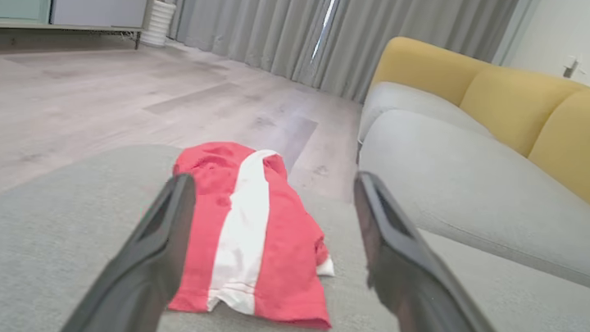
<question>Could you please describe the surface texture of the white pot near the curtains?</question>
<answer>The white pot appears to have a ribbed or woven-looking surface.</answer>
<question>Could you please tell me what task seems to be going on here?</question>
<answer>Handling or folding a piece of clothing</answer>
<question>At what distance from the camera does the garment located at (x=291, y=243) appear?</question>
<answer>approximately 1.0 feet</answer>
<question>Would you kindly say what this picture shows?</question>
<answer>A gripper's two dark fingers reach toward a red and white piece of fabric on a grey cushioned surface, in a room with a grey and yellow sofa, a wood-look floor and grey curtains.</answer>
